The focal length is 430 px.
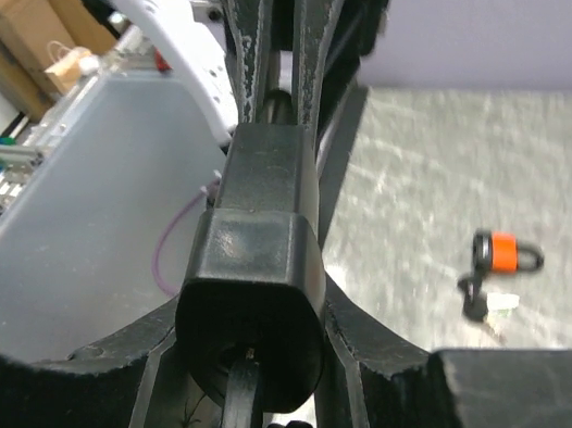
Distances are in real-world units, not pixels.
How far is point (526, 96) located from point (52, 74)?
2193 millimetres

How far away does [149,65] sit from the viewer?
2.906 ft

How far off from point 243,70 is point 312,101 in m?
0.021

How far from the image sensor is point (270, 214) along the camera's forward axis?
0.277 ft

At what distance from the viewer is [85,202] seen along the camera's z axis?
0.678m

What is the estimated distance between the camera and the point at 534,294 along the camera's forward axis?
0.458 metres

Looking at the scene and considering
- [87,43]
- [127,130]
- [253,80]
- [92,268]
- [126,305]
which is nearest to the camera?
[253,80]

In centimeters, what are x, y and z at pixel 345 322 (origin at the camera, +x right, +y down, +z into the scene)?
(1.3, 2.3, 9.2)

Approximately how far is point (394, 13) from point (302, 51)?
1.980ft

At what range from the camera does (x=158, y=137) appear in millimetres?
741

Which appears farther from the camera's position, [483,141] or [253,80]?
[483,141]

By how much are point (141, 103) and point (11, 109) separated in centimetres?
196.8

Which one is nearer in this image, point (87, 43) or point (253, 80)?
point (253, 80)

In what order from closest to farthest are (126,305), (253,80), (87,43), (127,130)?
(253,80) < (126,305) < (127,130) < (87,43)

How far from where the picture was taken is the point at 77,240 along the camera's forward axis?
2.070ft

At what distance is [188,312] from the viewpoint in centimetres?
7.8

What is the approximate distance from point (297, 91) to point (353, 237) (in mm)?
441

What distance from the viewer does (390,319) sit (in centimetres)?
47.2

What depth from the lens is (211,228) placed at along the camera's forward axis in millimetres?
80

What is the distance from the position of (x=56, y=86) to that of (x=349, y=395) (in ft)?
8.377

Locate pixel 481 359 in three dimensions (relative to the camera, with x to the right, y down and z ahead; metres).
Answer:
(0.015, 0.011, 0.033)

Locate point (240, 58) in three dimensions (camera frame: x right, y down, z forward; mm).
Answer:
(-13, -43, 120)

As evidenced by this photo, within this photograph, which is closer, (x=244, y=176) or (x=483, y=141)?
(x=244, y=176)
